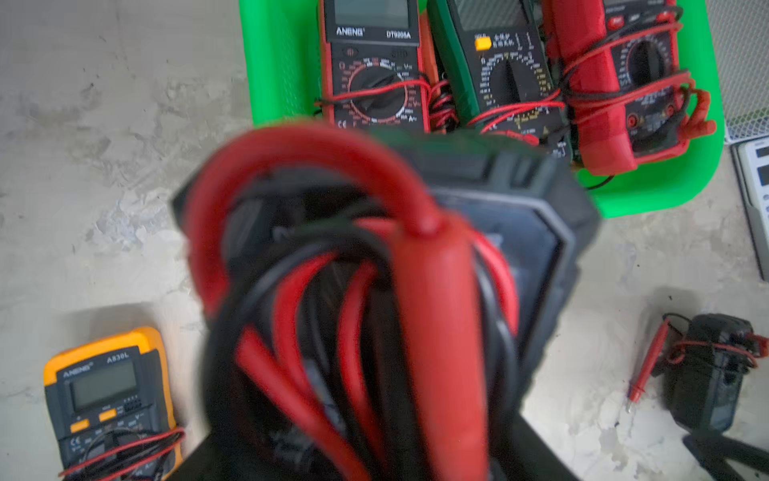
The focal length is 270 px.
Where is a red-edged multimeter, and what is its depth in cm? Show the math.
Position in the image: (369, 31)
Opposite edges: (321, 66), (422, 65)
Size in the image = √((422 − 321)² + (66 − 65)²) = 101 px
Actual size ≈ 7.9 cm
Depth = focal length × actual size / size in the image = 270 × 7.9 / 101 = 21.1 cm
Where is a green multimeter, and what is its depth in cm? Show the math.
Position in the image: (490, 49)
Opposite edges: (453, 95), (547, 65)
Size in the image = √((547 − 453)² + (95 − 65)²) = 99 px
Actual size ≈ 7.7 cm
Depth = focal length × actual size / size in the image = 270 × 7.7 / 99 = 21.0 cm
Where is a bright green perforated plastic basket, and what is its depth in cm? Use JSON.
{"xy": [281, 41], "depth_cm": 20.5}
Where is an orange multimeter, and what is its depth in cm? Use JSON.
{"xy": [108, 391], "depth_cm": 20.9}
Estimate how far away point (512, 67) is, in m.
0.21
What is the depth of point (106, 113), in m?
0.24
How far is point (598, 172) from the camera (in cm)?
22.6
